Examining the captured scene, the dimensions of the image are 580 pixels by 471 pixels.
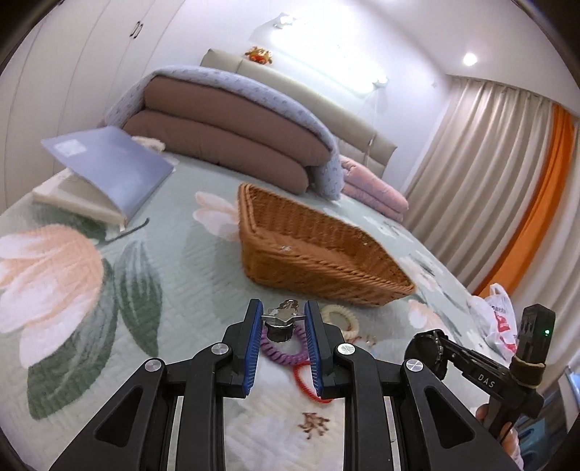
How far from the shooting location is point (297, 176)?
2.289ft

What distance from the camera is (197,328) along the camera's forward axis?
171mm

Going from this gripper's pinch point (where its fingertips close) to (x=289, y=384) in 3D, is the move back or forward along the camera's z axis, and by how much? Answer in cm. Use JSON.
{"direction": "forward", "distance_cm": 3.3}

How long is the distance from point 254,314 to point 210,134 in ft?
1.957

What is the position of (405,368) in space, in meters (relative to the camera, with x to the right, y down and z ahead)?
(0.041, 0.041, 0.061)

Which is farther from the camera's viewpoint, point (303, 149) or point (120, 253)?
point (303, 149)

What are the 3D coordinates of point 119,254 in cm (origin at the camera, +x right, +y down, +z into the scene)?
(-17.0, 0.7, 18.3)

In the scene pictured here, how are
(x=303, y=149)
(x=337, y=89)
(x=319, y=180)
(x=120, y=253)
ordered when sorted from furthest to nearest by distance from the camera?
(x=337, y=89) → (x=319, y=180) → (x=303, y=149) → (x=120, y=253)

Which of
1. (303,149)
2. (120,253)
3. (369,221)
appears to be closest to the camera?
(120,253)

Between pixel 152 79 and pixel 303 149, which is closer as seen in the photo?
pixel 152 79

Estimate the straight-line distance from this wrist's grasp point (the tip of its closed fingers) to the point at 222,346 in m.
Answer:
0.060

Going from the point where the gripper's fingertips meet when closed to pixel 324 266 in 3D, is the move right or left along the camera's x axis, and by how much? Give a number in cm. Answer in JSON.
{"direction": "right", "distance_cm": 4.0}

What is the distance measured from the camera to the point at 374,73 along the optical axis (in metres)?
1.469

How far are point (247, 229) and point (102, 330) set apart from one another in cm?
16.1

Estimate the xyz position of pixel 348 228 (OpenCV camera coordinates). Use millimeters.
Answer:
(124, -40, 428)

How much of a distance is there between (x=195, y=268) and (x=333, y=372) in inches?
7.84

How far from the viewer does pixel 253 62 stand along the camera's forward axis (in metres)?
1.259

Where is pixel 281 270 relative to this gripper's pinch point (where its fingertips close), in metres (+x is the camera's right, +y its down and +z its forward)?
(-0.004, -0.012, 0.098)

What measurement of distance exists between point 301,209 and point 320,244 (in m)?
0.076

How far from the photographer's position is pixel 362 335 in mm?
260

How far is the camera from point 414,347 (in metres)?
0.199

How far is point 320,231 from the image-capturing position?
0.406 metres

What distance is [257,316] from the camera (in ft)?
0.338

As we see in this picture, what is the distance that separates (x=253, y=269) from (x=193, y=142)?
0.483m

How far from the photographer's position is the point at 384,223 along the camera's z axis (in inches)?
47.80

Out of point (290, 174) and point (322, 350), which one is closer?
point (322, 350)

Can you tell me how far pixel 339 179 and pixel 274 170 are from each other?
0.279 meters
